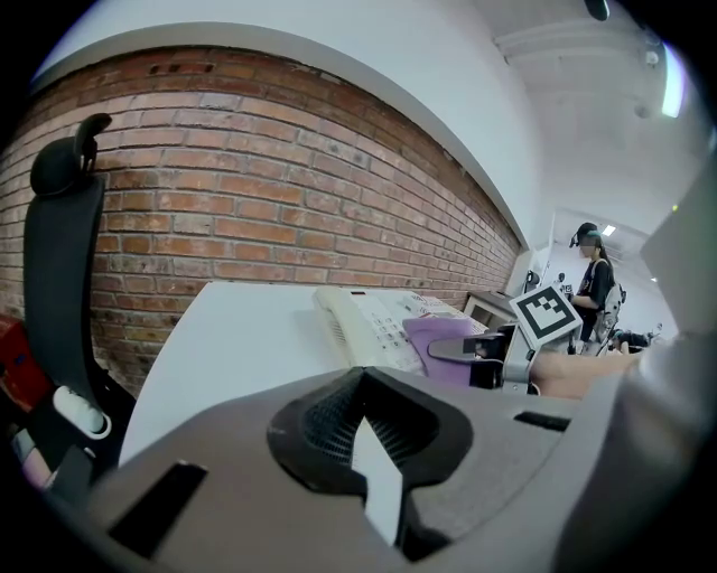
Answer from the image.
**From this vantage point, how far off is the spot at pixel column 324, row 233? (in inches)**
Around 20.7 inches.

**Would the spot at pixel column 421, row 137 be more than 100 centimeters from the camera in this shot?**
no

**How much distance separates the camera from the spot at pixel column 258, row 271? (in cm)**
Approximately 46.3 centimeters.

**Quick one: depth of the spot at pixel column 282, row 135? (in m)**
It's roughly 0.357 meters from the lens.

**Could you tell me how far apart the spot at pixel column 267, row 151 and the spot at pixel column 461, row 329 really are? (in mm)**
That's roughly 604 millimeters.

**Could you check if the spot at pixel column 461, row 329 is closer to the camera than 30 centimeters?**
yes

